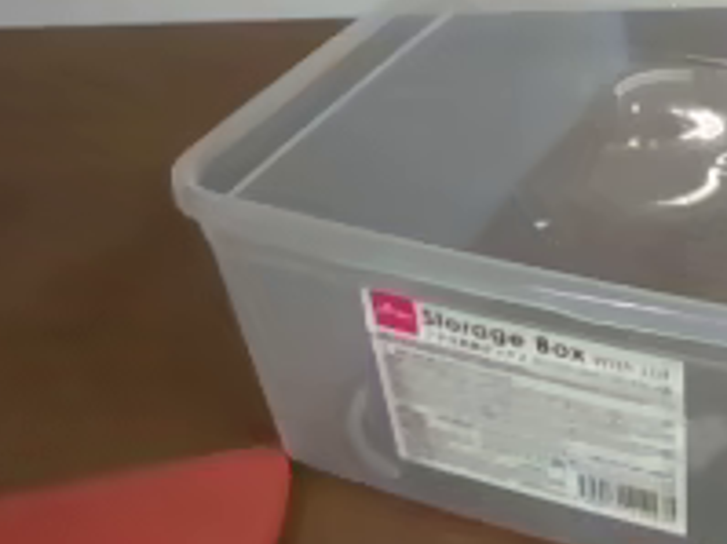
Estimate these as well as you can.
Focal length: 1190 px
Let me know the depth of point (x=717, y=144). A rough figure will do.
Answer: 48 cm
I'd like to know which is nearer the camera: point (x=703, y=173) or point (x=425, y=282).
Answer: point (x=425, y=282)
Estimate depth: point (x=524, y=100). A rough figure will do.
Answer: 47 cm
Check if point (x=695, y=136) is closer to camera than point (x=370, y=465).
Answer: no
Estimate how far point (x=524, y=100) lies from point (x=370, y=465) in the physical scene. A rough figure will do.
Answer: 19 cm
